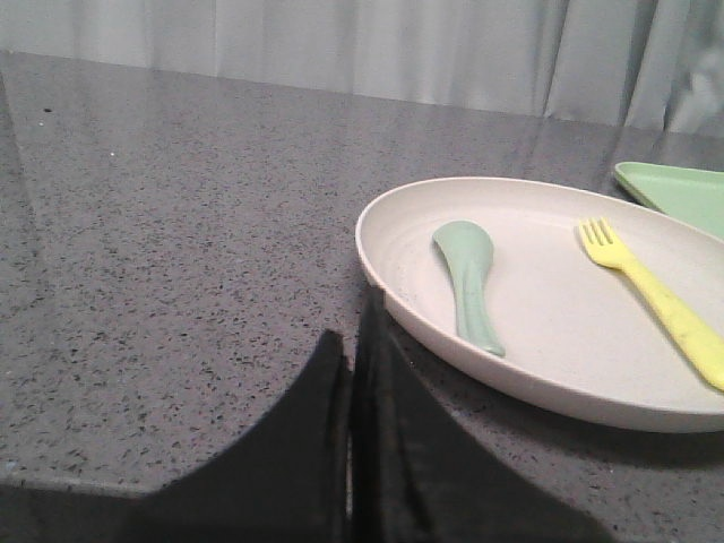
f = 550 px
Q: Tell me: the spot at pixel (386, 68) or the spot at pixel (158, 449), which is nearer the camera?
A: The spot at pixel (158, 449)
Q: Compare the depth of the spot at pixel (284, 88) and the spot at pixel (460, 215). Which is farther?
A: The spot at pixel (284, 88)
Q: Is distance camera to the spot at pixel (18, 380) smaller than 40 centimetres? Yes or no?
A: Yes
